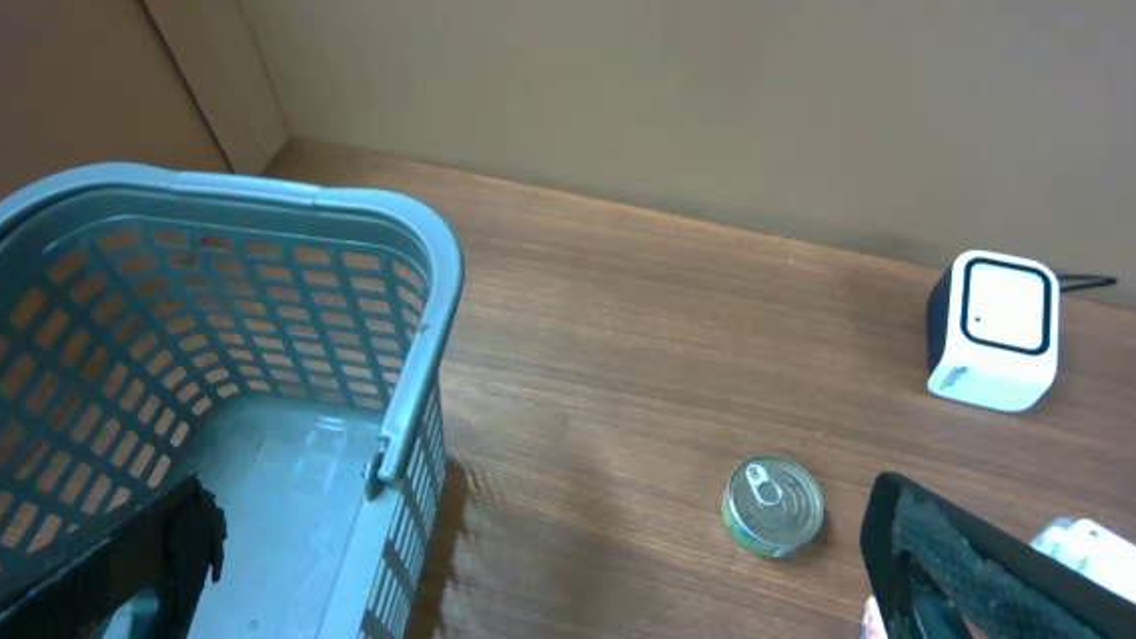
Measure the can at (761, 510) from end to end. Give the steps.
Physical size ≈ 8.1 cm
Endpoints: (730, 532), (811, 478)
Size in the image = √((811 − 730)² + (532 − 478)²) = 97 px
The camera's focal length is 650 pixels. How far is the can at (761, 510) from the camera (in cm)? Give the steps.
Distance from the camera = focal length × physical size / size in the image = 650 × 8.1 / 97 = 54.3 cm
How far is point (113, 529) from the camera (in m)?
0.075
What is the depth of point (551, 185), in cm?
81.2
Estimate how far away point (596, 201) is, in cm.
78.6
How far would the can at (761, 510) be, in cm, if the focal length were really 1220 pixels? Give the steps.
Distance from the camera = focal length × physical size / size in the image = 1220 × 8.1 / 97 = 101.9 cm
